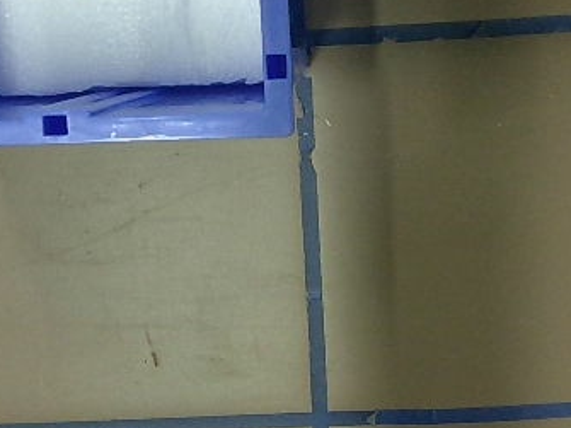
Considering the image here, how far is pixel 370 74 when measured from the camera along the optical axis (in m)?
0.463

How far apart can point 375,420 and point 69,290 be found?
0.689ft

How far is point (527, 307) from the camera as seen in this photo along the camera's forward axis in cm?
48.8

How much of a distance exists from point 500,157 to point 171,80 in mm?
199

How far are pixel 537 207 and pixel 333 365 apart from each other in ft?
0.527

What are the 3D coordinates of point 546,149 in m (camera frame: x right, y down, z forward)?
(0.156, -0.039, 0.466)

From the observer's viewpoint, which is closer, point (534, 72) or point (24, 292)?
point (534, 72)

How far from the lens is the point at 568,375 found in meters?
0.495

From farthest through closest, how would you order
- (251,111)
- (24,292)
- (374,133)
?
(24,292) > (374,133) > (251,111)

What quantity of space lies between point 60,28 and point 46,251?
0.143m

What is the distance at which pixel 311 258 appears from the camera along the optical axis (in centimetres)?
49.0

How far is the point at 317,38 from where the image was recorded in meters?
0.460

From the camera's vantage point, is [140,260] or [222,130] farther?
[140,260]

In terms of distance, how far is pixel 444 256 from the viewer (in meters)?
0.484

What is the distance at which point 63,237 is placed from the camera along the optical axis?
497mm

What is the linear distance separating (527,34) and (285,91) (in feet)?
0.642

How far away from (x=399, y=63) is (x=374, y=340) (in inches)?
6.78

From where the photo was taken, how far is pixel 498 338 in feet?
1.617

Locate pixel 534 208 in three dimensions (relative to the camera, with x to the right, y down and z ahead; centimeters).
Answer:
(15.1, -0.3, 47.4)

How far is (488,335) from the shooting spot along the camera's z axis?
0.493 meters

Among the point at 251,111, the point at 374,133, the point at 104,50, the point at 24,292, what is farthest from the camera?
the point at 24,292

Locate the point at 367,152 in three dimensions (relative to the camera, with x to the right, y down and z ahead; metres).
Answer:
(0.049, -0.037, 0.473)

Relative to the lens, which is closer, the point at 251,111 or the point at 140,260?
the point at 251,111
